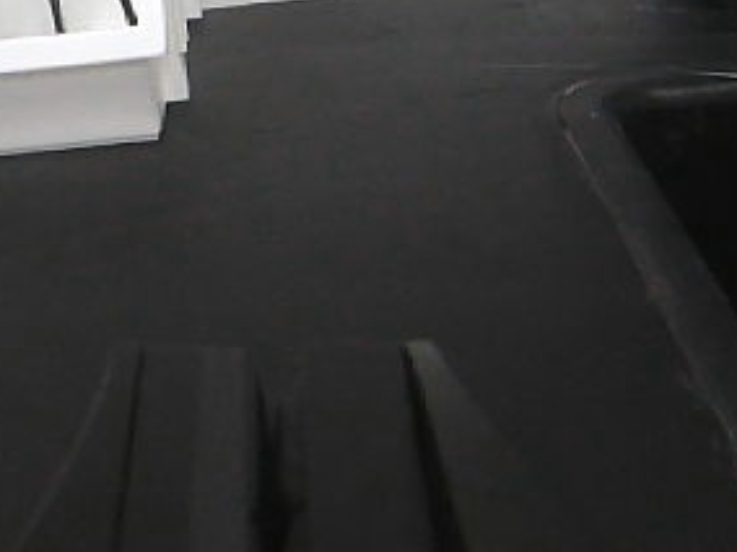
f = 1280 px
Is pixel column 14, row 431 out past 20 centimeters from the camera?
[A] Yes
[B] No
[A]
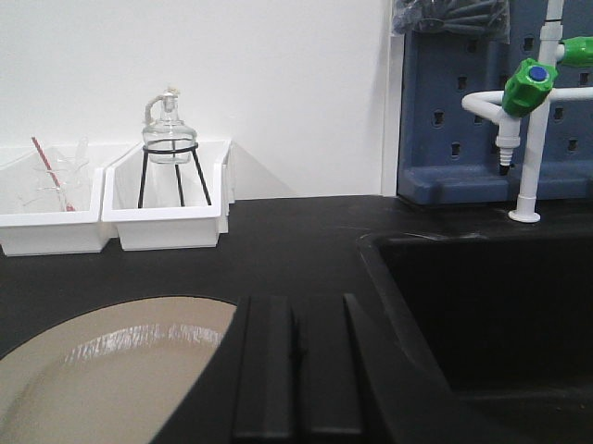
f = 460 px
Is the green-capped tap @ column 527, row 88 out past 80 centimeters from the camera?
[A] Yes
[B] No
[B]
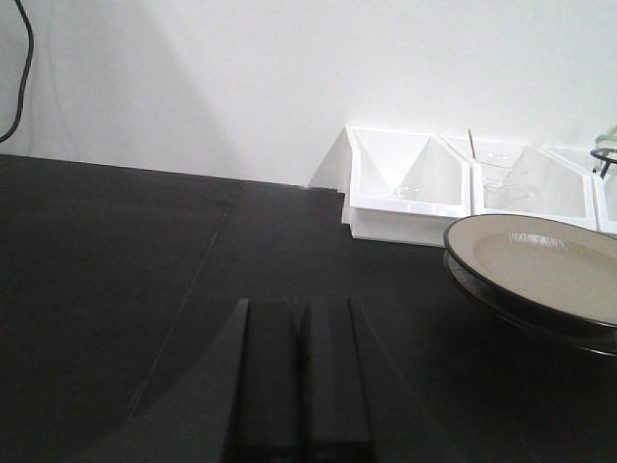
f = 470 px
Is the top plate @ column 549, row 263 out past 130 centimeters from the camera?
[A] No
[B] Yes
[A]
